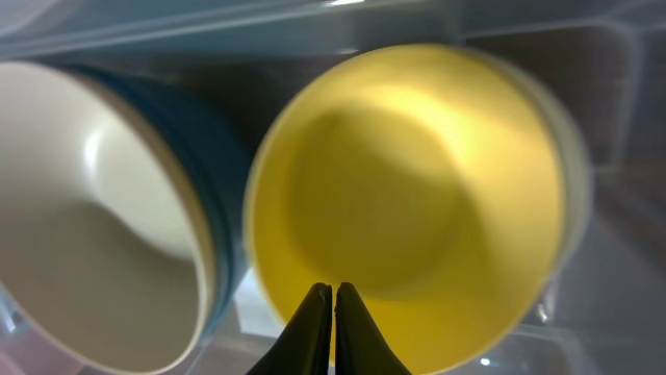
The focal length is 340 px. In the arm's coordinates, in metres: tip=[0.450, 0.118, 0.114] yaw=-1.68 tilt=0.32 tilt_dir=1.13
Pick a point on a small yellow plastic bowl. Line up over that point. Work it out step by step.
Small yellow plastic bowl: at (417, 185)
Where the gripper would land: (380, 205)
Gap right in the picture ≈ 0.017 m
Gap up in the picture ≈ 0.010 m
Picture right, in the arm's axes = (cos(yaw), sin(yaw)) = (cos(-1.68), sin(-1.68)) = (-0.109, -0.994)
Picture up, in the arm's axes = (-sin(yaw), cos(yaw)) = (0.994, -0.109)
Move = gap right · picture right + gap up · picture up = 0.017 · (-0.109, -0.994) + 0.010 · (0.994, -0.109) = (0.008, -0.018) m
Target = tip + move = (0.450, 0.118) + (0.008, -0.018) = (0.458, 0.100) m
Distance to move = √(0.008² + (-0.018)²) = 0.01970 m
Lined up already (within 0.02 m)? 0.01970 < 0.02, so yes
